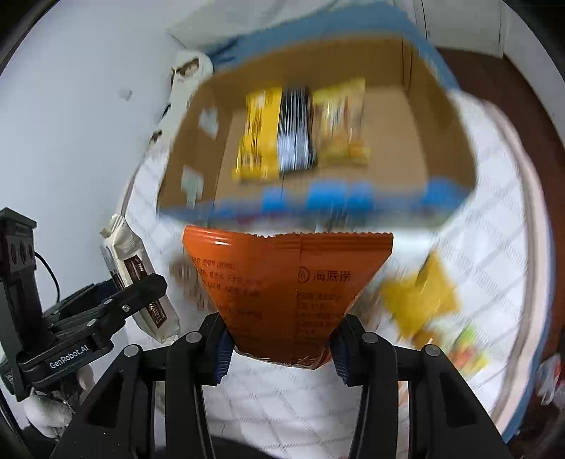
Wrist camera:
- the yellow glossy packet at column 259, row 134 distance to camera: 10.8 inches
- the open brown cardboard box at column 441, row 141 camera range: 6.5 inches
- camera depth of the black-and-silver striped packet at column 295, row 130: 10.4 inches
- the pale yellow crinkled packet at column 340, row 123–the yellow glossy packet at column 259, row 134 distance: 4.3 inches
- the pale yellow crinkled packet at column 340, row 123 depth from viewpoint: 9.4 inches
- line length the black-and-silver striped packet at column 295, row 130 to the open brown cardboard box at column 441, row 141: 7.2 inches
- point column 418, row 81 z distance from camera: 6.8 inches
